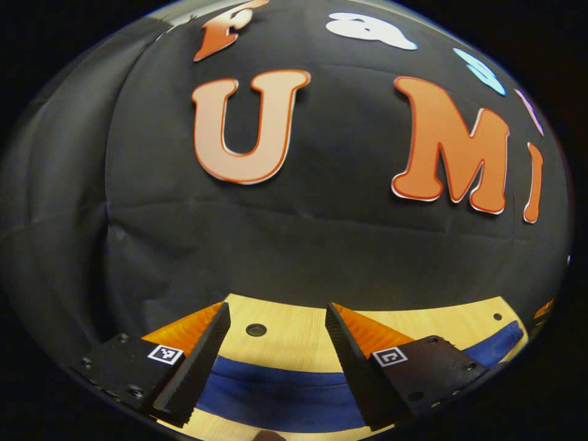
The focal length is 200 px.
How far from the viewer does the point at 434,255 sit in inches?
15.47

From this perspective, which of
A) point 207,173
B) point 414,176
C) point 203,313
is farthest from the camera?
point 207,173

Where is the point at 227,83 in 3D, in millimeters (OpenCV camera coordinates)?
(-134, -336, 304)

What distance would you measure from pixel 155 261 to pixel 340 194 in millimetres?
560

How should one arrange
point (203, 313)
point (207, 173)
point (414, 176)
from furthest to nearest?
1. point (207, 173)
2. point (414, 176)
3. point (203, 313)

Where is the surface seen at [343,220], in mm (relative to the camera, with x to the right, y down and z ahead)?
(103, -1, 394)

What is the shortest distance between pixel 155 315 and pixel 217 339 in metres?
0.672

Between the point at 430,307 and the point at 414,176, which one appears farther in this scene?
the point at 430,307

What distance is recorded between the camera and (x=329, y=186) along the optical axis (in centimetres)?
37.0

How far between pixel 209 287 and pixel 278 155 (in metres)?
0.469

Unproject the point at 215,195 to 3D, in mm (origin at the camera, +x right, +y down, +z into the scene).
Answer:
(-176, -65, 416)

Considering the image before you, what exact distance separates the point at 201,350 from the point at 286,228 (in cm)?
35.3

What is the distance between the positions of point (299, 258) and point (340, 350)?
348mm

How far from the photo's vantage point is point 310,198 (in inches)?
15.16

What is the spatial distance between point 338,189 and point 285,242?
17.6 cm

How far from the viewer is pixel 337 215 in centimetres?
39.1

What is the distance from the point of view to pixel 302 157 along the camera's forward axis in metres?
0.355

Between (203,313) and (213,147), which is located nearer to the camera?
(203,313)

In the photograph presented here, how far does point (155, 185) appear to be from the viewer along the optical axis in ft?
1.331

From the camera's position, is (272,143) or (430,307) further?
(430,307)

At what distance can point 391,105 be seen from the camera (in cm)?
28.6

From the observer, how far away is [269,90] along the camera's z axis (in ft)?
0.987

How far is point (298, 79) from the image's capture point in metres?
0.287
